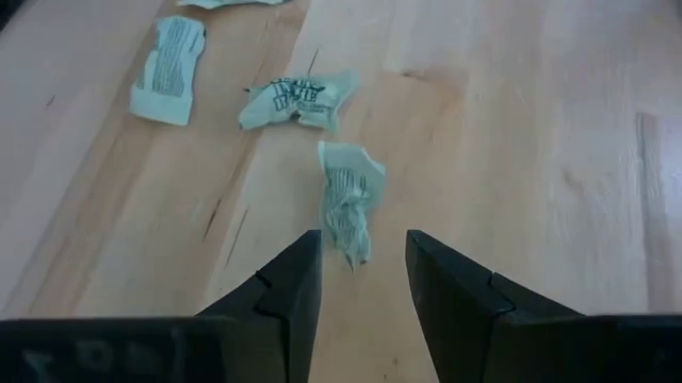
**Question:** Let me know the depth of the spot at pixel [638, 144].
A) 166 millimeters B) 83 millimeters
**Answer:** A

**Question:** depth of the spot at pixel [27, 317]
A) 126 millimeters B) 247 millimeters C) 64 millimeters D) 486 millimeters
**Answer:** A

**Question:** Say the depth of the spot at pixel [506, 73].
A) 85 millimeters B) 41 millimeters C) 176 millimeters
**Answer:** C

**Question:** How far is the spot at pixel [96, 123] from where the picture was taken?
A) 154 millimeters B) 511 millimeters C) 281 millimeters
**Answer:** A

**Question:** Estimate how far the spot at pixel [96, 123] lies from the spot at pixel [651, 312] in the physical scene.
A) 247 millimeters B) 62 millimeters C) 31 millimeters D) 123 millimeters
**Answer:** A

**Question:** Which is further off, the spot at pixel [597, 27] or the spot at pixel [651, 312]?
A) the spot at pixel [597, 27] B) the spot at pixel [651, 312]
**Answer:** A

